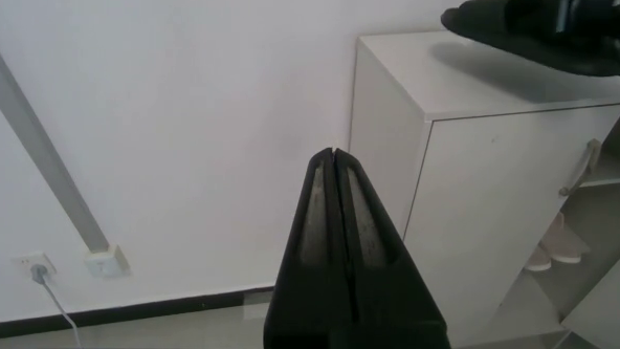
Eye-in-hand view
Operator: From the camera, how far is the surface at (198, 40)?
Robot: It's roughly 0.549 m from the lens.
Operator: Estimate the camera's range to the surface at (203, 142).
Robot: Around 0.667 m.
Operator: Pick the farther one: the surface at (521, 223) or the surface at (137, 192).
Robot: Looks like the surface at (137, 192).
Operator: How far does the surface at (119, 37) lie from the point of view of this shot?
Robot: The camera is 0.526 m from the surface at (119, 37).
Operator: please estimate depth for the surface at (432, 233)
Robot: I'd estimate 0.488 m.
Operator: what's the real distance the surface at (203, 142) to the surface at (521, 223)
Robot: Around 0.562 m, point to point.
